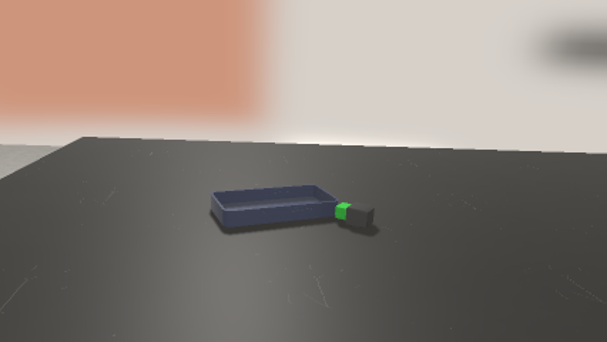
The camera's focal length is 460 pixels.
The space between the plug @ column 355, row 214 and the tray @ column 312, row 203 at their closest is 0.6 centimetres.
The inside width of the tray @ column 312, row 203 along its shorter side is 6.5 centimetres.
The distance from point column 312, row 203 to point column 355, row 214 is 5.0 centimetres.
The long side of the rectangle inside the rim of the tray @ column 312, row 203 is 12.9 centimetres.
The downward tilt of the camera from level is 14°.
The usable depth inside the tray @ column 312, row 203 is 1.5 centimetres.
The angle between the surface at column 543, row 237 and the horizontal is 0°.
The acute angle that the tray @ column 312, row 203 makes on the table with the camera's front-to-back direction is 66°.
